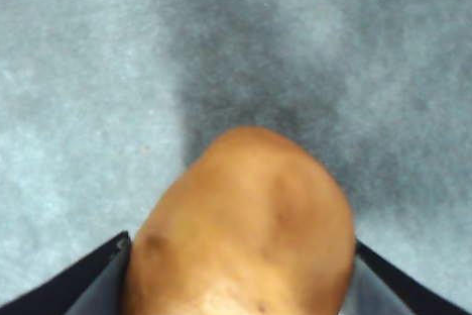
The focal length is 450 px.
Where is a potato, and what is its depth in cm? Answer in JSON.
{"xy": [242, 263], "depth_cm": 8.9}
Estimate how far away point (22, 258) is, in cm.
20.0
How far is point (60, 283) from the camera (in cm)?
9.5
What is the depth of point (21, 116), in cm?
17.6
